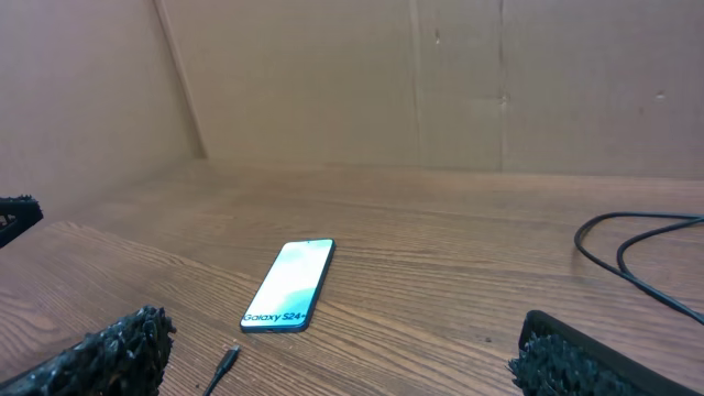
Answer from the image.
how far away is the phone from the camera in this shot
384 mm

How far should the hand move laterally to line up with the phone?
left by 73 mm

